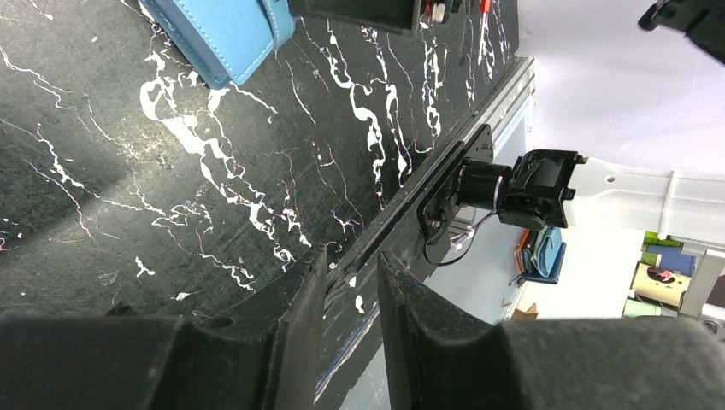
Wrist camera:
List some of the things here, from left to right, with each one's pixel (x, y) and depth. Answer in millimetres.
- blue leather pouch: [225, 41]; 205 mm
- beige cylindrical roll: [670, 293]; 2369 mm

